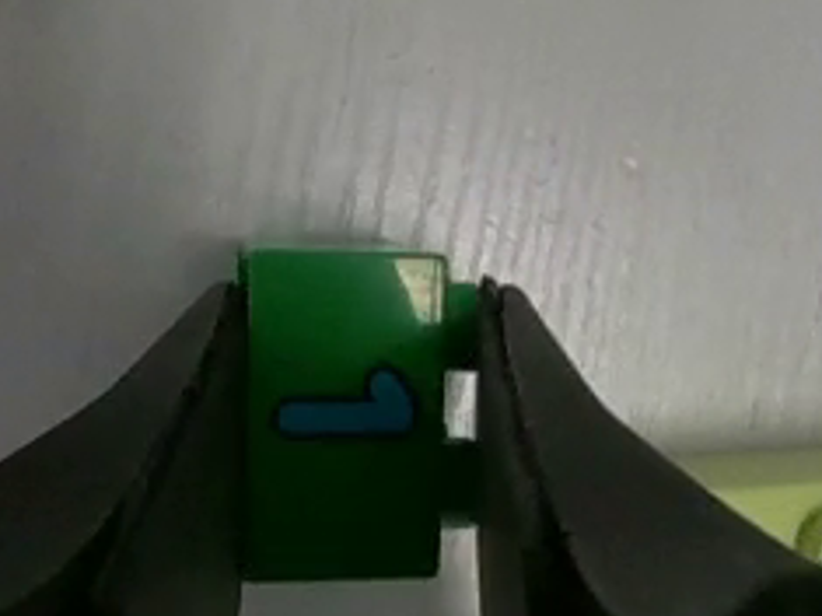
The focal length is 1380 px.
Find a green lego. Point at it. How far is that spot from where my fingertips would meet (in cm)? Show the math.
Where the fingertips would meet: at (369, 317), depth ≈ 14.9 cm
Green lego: at (362, 334), depth ≈ 13.2 cm
Ahead = object depth − fingertip depth = 13.2 − 14.9 = -1.7 cm
Right of the fingertips ≈ 0.0 cm
Down from the fingertips ≈ 0.0 cm
Straight-line distance = √(ahead² + right² + down²) = √((-1.7)² + 0.0² + 0.0²) = 1.7 cm
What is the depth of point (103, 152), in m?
0.156
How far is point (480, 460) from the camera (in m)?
0.131
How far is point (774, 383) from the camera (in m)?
0.171
